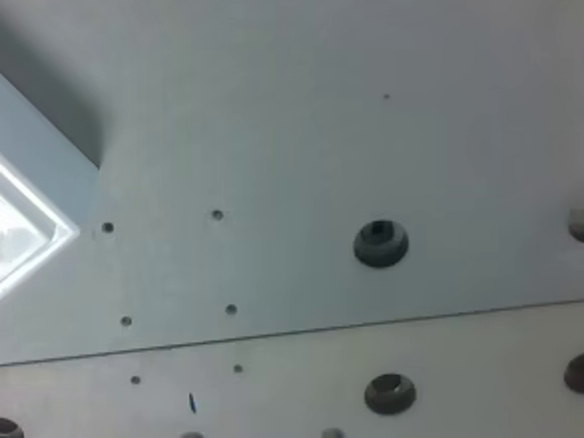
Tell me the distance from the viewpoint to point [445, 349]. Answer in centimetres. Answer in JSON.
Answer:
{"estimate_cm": 41.9}
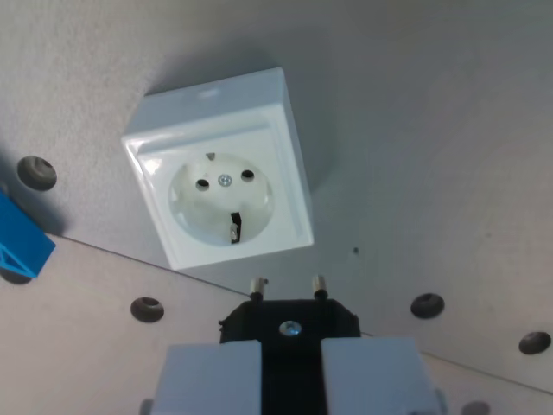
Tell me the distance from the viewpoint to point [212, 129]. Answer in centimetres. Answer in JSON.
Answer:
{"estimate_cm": 18.8}
